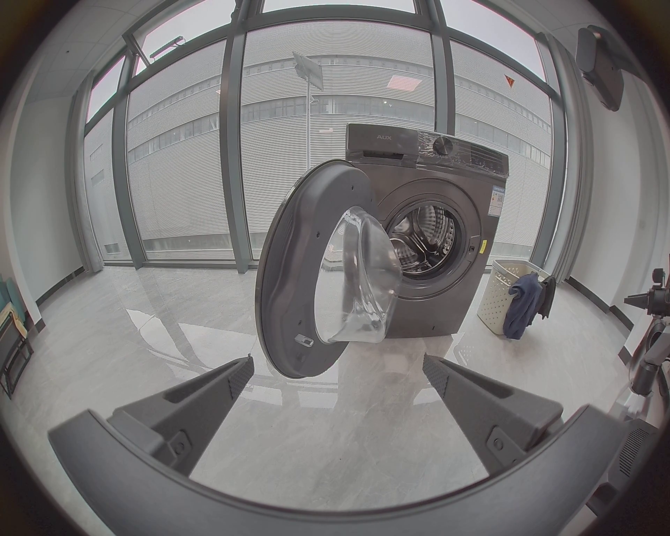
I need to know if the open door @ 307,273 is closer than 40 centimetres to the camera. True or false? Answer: True.
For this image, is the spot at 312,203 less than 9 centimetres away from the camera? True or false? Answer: False.
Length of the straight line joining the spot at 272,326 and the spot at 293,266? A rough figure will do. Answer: 8 centimetres.
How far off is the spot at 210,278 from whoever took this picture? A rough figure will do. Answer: 127 centimetres.
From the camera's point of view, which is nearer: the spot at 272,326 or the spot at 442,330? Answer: The spot at 272,326.
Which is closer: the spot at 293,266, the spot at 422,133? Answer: The spot at 293,266.
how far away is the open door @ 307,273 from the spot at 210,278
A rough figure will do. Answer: 141 centimetres.
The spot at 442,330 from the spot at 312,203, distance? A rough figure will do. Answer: 85 centimetres.
